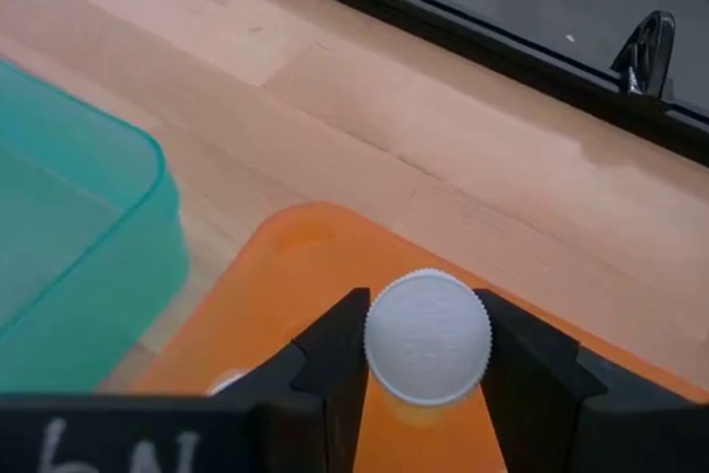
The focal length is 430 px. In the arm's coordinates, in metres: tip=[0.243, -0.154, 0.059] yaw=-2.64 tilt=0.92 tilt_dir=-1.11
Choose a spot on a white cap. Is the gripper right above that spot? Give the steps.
White cap: at (429, 327)
Where the gripper would land: (420, 310)
Gap right in the image ≈ -0.002 m
Gap up in the image ≈ -0.014 m
Image right, in the arm's axes = (cos(yaw), sin(yaw)) = (cos(-2.64), sin(-2.64)) = (-0.877, -0.481)
Image up, in the arm's axes = (-sin(yaw), cos(yaw)) = (0.481, -0.877)
Move = gap right × image right + gap up × image up = -0.002 × (-0.877, -0.481) + (-0.014) × (0.481, -0.877) = (-0.005, 0.013) m
Target = tip + move = (0.243, -0.154) + (-0.005, 0.013) = (0.238, -0.141) m
Distance to move = √((-0.005)² + 0.013²) = 0.014 m
Lined up (within 0.02 m)? 0.014 < 0.02, so yes
